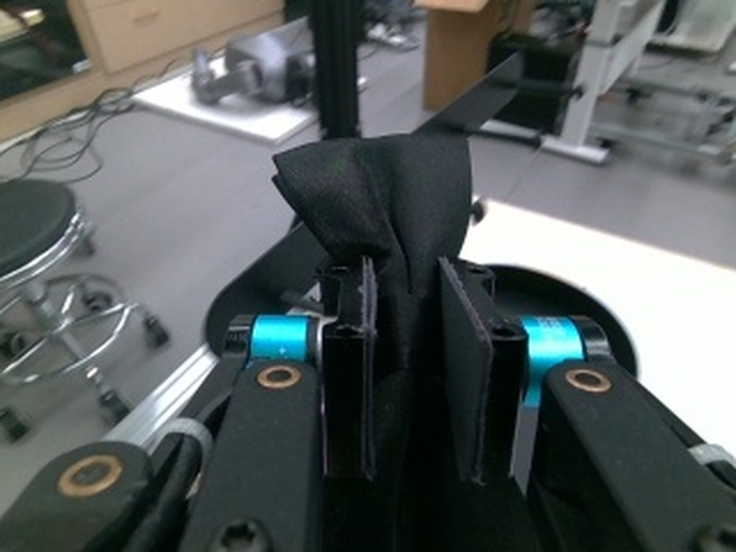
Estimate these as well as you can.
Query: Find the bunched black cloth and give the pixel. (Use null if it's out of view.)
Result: [387, 192]
